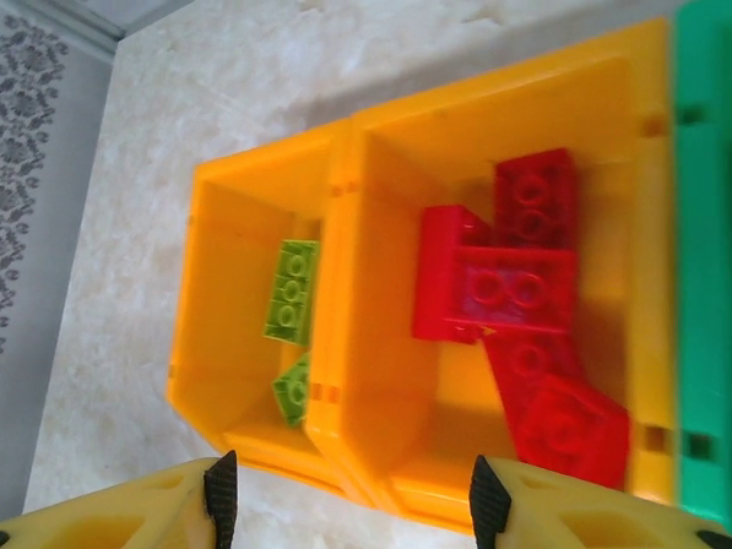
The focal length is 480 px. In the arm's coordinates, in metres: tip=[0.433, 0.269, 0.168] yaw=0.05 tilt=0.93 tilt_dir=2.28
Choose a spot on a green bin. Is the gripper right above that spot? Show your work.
Green bin: pixel (705, 245)
Where the gripper would land: (541, 449)
Error right in the image ≈ 0.059 m
Error up in the image ≈ 0.055 m
Image right, in the arm's axes = (cos(yaw), sin(yaw)) = (cos(0.05), sin(0.05)) = (0.999, 0.050)
Image up, in the arm's axes = (-sin(yaw), cos(yaw)) = (-0.050, 0.999)
Move = error right × image right + error up × image up = 0.059 × (0.999, 0.050) + 0.055 × (-0.050, 0.999) = (0.056, 0.058) m
Goal = tip + move = (0.433, 0.269) + (0.056, 0.058) = (0.489, 0.327) m
Length of the move = √(0.056² + 0.058²) = 0.081 m
Lined up (within 0.02 m)? 0.081 ≥ 0.02, so no
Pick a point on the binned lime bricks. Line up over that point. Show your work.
Binned lime bricks: pixel (291, 289)
Where the gripper would land: (541, 449)
Error right in the image ≈ -0.155 m
Error up in the image ≈ 0.090 m
Image right, in the arm's axes = (cos(yaw), sin(yaw)) = (cos(0.05), sin(0.05)) = (0.999, 0.050)
Image up, in the arm's axes = (-sin(yaw), cos(yaw)) = (-0.050, 0.999)
Move = error right × image right + error up × image up = -0.155 × (0.999, 0.050) + 0.090 × (-0.050, 0.999) = (-0.159, 0.082) m
Goal = tip + move = (0.433, 0.269) + (-0.159, 0.082) = (0.274, 0.351) m
Length of the move = √((-0.159)² + 0.082²) = 0.179 m
Lined up already (within 0.02 m)? 0.179 ≥ 0.02, so no
